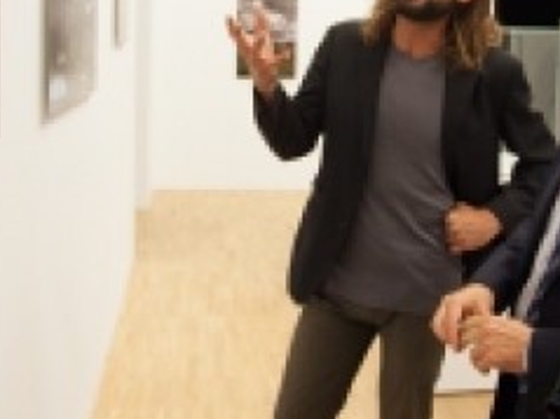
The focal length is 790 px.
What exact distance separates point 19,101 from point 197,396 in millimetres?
2176

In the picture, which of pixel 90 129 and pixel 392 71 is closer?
pixel 392 71

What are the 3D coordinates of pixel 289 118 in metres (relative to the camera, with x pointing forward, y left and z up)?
(2.39, -0.03, 0.28)

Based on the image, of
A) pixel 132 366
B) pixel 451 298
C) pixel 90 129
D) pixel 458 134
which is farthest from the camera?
pixel 132 366

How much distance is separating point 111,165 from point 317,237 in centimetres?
191

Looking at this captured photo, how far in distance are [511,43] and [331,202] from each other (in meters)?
6.07

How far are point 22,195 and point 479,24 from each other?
1330mm

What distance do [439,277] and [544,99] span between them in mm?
5994

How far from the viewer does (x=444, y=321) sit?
5.88 ft

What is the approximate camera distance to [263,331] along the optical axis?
4606mm

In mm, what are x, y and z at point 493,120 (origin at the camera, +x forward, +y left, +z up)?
(2250, -614, 258)

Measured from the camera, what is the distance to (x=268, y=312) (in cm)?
490

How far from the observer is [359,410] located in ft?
12.1

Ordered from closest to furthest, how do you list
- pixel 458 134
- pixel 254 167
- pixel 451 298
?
1. pixel 451 298
2. pixel 458 134
3. pixel 254 167

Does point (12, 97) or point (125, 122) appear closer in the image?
point (12, 97)

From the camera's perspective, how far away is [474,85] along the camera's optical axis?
2.20m

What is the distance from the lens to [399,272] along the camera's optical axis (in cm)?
225

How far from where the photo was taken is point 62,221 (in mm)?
2565

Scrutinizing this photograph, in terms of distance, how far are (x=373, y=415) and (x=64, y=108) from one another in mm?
2024

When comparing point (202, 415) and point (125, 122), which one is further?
point (125, 122)

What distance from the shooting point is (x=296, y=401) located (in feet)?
7.98

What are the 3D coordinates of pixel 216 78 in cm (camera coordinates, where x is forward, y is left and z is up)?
(838, 67, 141)

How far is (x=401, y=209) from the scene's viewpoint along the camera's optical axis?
2272 mm
